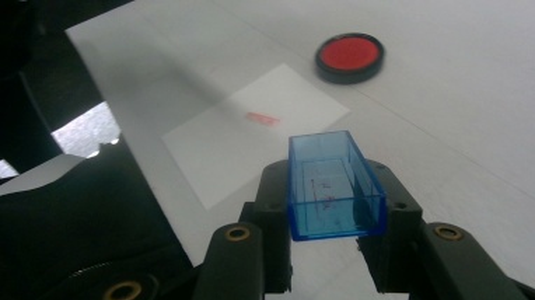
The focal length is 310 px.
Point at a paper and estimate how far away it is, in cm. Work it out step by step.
Position in the image: (223, 145)
Opposite edges: (183, 174), (315, 88)
Size in the image = √((315 − 183)² + (174 − 88)²) = 158 px
Real size ≈ 14.5 cm
Depth = focal length × real size / size in the image = 310 × 14.5 / 158 = 28.4 cm
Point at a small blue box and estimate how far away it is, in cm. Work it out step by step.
Position in the image: (348, 184)
Opposite edges: (289, 188), (377, 181)
Size in the image = √((377 − 289)² + (188 − 181)²) = 88 px
Real size ≈ 2.5 cm
Depth = focal length × real size / size in the image = 310 × 2.5 / 88 = 8.8 cm
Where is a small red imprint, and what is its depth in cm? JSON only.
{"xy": [261, 118], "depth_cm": 28.4}
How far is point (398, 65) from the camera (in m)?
0.296
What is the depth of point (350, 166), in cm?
11.5
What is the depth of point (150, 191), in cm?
25.9
